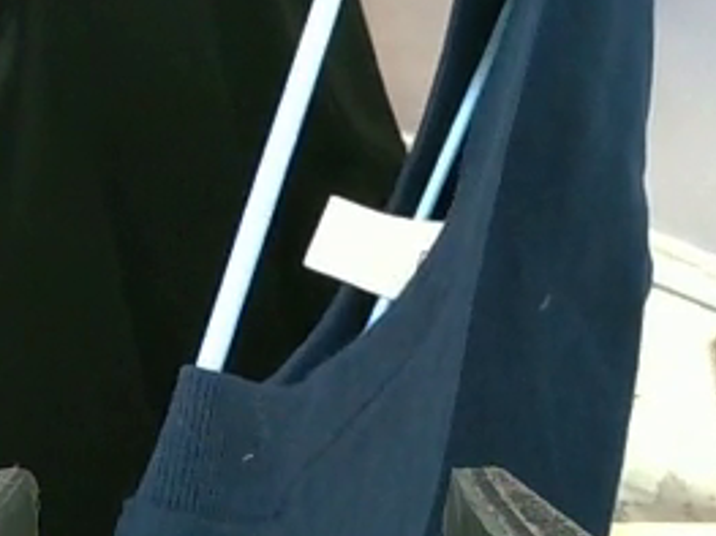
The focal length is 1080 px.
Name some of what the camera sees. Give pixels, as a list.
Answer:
- light blue hanger (300, 104)

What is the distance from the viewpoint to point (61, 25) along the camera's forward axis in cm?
30.7

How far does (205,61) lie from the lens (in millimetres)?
352

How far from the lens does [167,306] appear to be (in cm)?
38.2

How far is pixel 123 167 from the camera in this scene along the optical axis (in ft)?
1.128

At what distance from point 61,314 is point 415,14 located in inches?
16.05

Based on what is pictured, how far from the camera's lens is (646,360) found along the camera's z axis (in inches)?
26.20

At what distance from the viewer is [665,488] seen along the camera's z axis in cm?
62.0

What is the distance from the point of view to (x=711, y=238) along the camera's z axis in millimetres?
696

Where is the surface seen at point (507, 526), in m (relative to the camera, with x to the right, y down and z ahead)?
(0.016, 0.028, 0.117)

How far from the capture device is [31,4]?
0.979 ft

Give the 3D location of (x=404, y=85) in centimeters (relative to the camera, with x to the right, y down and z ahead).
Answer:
(3.1, -12.4, 75.1)

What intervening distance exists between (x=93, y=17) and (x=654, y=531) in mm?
435

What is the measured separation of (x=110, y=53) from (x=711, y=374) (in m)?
0.458
